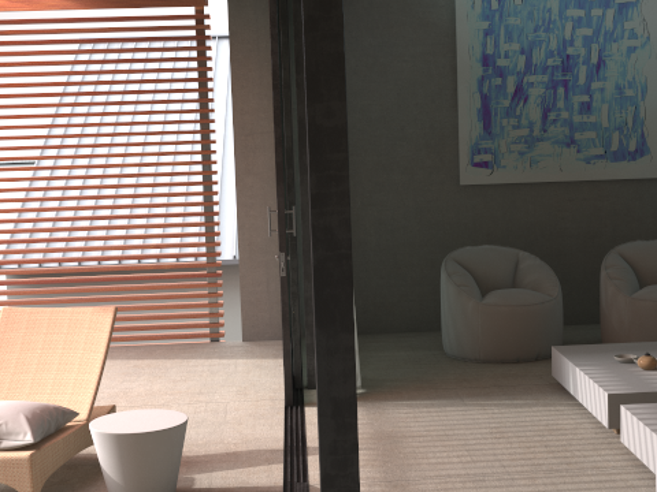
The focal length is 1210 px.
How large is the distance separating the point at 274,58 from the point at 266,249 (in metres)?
2.90

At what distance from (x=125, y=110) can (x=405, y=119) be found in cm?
718

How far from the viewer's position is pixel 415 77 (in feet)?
32.8

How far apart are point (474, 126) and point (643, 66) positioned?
1.51 metres

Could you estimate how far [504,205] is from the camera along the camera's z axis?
10.1m

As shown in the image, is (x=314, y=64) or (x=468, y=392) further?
(x=468, y=392)

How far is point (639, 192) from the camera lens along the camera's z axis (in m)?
10.1

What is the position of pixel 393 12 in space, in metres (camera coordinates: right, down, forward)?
(0.54, -1.92, 9.93)

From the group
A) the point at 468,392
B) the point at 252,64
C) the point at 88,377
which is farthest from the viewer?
the point at 252,64

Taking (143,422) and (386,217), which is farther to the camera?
(386,217)

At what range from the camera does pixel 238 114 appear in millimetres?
9976

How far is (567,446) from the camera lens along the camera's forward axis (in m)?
6.52

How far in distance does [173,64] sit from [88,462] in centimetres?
1156

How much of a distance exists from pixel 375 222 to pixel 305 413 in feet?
9.62

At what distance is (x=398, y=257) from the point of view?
10.1 metres

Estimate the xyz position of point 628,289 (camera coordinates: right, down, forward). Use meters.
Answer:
(2.23, 0.32, 8.91)

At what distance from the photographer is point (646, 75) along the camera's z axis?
10.0 metres

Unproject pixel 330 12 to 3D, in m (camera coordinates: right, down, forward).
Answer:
(0.01, -0.69, 3.59)

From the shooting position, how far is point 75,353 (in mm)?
6681

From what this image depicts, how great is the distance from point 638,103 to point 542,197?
112cm

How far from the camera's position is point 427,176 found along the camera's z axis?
33.1 ft

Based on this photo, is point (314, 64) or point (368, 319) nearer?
point (314, 64)

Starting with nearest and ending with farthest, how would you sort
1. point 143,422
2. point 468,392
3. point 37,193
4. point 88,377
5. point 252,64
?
point 143,422 → point 88,377 → point 468,392 → point 252,64 → point 37,193
